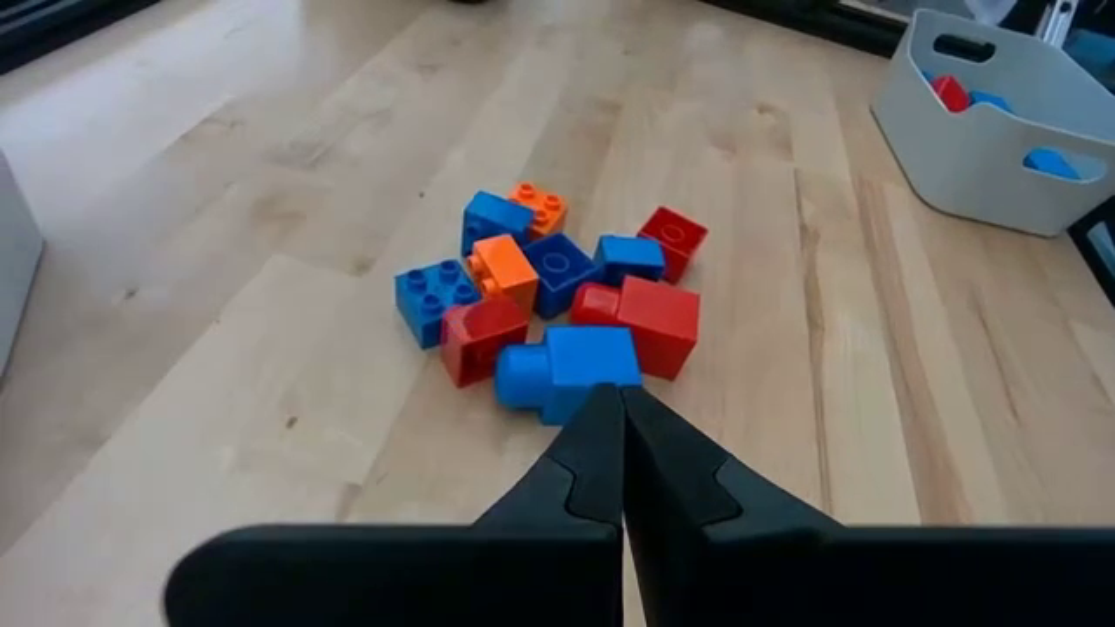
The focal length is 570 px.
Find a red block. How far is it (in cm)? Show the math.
Pixel: (481, 324)
Edge pixels: (442, 351), (526, 329)
Apparent span = √((526 − 442)² + (351 − 329)²) = 87 px
Physical span ≈ 3.7 cm
Depth = focal length × physical span / apparent span = 570 × 3.7 / 87 = 24.2 cm
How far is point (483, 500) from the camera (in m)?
0.218
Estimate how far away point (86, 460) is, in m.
0.199
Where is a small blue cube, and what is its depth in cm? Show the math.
Pixel: (629, 255)
Edge pixels: (596, 261), (664, 261)
Apparent span = 664 − 596 = 68 px
Physical span ≈ 3.4 cm
Depth = focal length × physical span / apparent span = 570 × 3.4 / 68 = 28.5 cm
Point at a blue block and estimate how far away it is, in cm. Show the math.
Pixel: (582, 357)
Edge pixels: (503, 401), (631, 340)
Apparent span = √((631 − 503)² + (401 − 340)²) = 142 px
Physical span ≈ 6.0 cm
Depth = focal length × physical span / apparent span = 570 × 6.0 / 142 = 24.1 cm
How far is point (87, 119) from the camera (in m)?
0.313
